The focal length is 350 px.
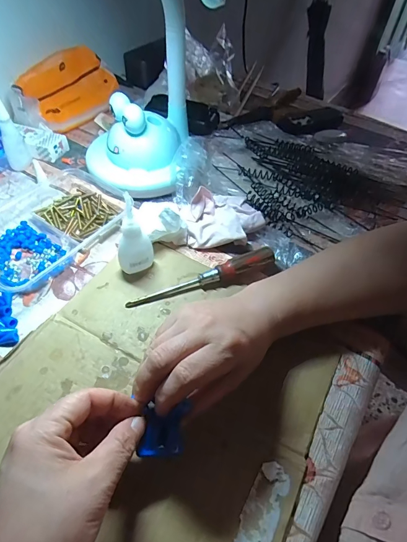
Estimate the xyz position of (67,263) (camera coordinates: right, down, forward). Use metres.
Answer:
(-0.144, -0.007, 0.366)

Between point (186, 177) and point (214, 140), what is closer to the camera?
point (186, 177)

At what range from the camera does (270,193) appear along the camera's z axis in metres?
0.453

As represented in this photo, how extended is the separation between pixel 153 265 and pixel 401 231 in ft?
0.808

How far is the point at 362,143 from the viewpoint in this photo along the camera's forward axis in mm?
547

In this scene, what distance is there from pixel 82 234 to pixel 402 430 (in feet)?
1.157

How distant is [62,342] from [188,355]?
0.140 meters

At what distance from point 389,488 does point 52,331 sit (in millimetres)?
289

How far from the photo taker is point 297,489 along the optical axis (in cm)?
24.4

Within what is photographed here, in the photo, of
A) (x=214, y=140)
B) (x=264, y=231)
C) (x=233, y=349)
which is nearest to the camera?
(x=233, y=349)

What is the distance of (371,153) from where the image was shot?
521 millimetres

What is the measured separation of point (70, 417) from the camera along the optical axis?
0.670ft

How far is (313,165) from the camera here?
50.1 centimetres

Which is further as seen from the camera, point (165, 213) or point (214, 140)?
point (214, 140)

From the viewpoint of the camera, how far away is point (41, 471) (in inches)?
6.88

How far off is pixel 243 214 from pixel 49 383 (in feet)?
0.846

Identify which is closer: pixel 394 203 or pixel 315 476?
pixel 315 476

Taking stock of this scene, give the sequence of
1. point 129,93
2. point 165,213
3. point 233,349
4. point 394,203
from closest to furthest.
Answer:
point 233,349 < point 165,213 < point 394,203 < point 129,93

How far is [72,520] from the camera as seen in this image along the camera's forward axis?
165 millimetres

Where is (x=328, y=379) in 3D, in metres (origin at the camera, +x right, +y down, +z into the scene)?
(0.109, 0.095, 0.301)

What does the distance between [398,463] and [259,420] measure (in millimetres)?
98

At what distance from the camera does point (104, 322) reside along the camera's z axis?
321 mm

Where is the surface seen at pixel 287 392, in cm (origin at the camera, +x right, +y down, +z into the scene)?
(7.0, 10.3, 28.9)
